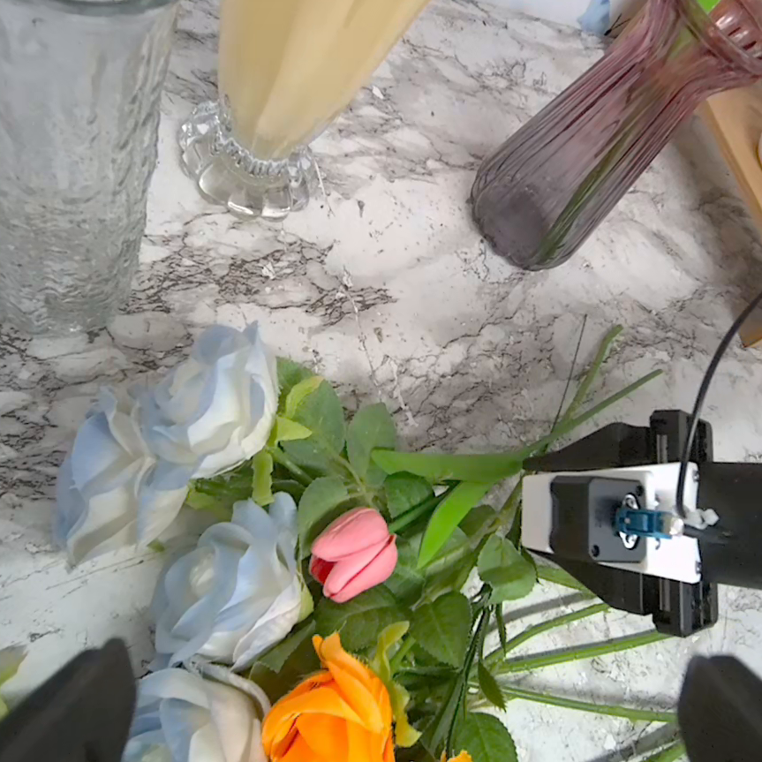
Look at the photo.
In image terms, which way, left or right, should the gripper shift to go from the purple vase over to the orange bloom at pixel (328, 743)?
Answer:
Left.
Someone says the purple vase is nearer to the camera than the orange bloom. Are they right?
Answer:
No.
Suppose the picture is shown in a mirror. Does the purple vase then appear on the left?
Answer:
Yes.
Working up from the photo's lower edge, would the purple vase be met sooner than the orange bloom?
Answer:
No.
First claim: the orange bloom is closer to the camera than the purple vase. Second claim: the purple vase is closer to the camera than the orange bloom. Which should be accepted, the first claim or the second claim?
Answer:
The first claim.
